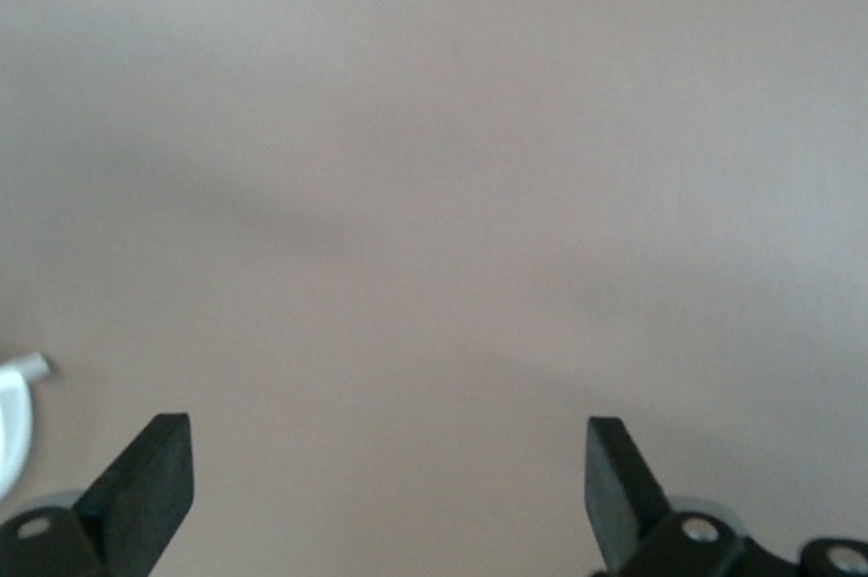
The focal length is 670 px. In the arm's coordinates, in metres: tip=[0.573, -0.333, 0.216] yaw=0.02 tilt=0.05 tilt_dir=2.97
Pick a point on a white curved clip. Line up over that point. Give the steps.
White curved clip: pixel (4, 384)
Going straight down, the gripper lands at: (430, 279)
Gap right in the picture ≈ -0.248 m
Gap up in the picture ≈ -0.057 m
Picture right, in the arm's axes = (cos(yaw), sin(yaw)) = (cos(0.02), sin(0.02)) = (1.000, 0.020)
Picture up, in the arm's axes = (-sin(yaw), cos(yaw)) = (-0.020, 1.000)
Move = gap right × picture right + gap up × picture up = -0.248 × (1.000, 0.020) + (-0.057) × (-0.020, 1.000) = (-0.247, -0.062) m
Goal = tip + move = (0.573, -0.333) + (-0.247, -0.062) = (0.326, -0.395) m
Distance to move = √((-0.247)² + (-0.062)²) = 0.255 m
Lined up to begin with (within 0.02 m)? 0.255 ≥ 0.02, so no
